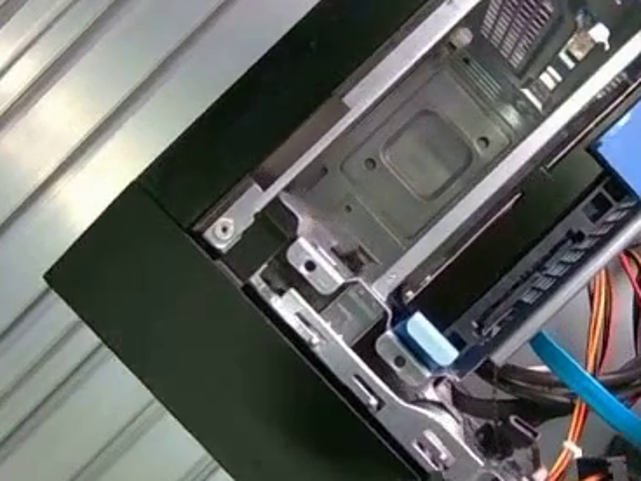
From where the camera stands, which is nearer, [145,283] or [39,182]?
[145,283]

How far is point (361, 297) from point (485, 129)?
17.5 cm

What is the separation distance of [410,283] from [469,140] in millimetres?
164

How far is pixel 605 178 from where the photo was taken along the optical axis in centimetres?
18.6

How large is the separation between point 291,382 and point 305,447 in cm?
1.7

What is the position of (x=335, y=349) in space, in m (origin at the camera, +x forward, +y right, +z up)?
(0.181, 0.004, -0.028)

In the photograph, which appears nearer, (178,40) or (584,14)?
(584,14)

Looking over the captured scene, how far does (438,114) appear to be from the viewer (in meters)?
0.34

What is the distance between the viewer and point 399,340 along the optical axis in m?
0.19

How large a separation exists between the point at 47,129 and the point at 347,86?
24.3 centimetres

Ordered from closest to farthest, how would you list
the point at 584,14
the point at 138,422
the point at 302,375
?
the point at 302,375 < the point at 584,14 < the point at 138,422

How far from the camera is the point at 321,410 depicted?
0.580 ft

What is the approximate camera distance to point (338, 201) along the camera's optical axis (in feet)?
1.13

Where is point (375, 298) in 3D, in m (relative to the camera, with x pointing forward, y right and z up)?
(0.192, 0.016, -0.016)

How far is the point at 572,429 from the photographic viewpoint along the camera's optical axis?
0.25 meters

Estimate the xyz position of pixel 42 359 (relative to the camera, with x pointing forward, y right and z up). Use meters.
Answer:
(0.374, -0.143, -0.062)

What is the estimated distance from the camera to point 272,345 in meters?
0.18

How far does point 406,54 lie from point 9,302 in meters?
0.28

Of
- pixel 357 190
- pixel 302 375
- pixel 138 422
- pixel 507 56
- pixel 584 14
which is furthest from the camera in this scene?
pixel 138 422

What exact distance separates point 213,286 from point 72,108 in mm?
228

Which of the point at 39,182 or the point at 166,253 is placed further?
the point at 39,182

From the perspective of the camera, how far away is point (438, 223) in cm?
19.1

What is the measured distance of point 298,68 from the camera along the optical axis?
0.18m
